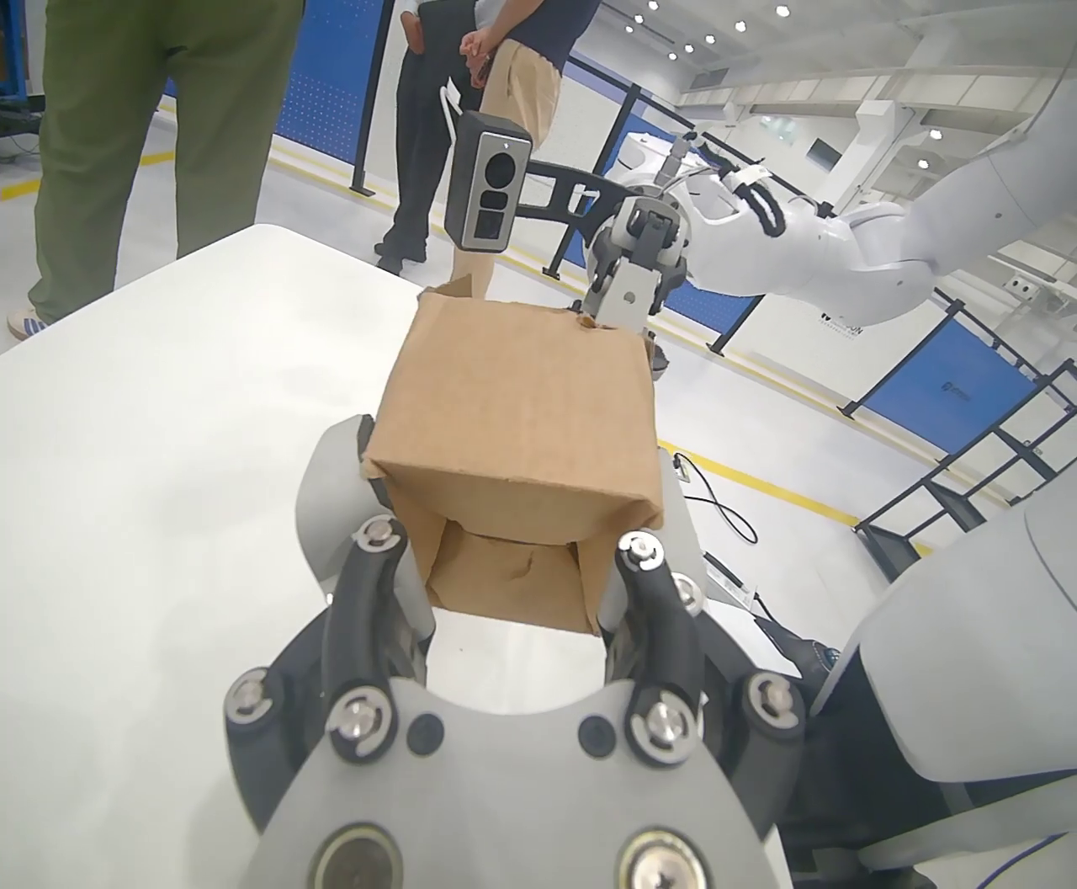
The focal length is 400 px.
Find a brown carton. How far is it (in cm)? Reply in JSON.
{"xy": [514, 452], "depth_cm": 10.7}
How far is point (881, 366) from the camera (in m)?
3.260
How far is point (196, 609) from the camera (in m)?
0.206
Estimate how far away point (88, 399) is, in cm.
25.6
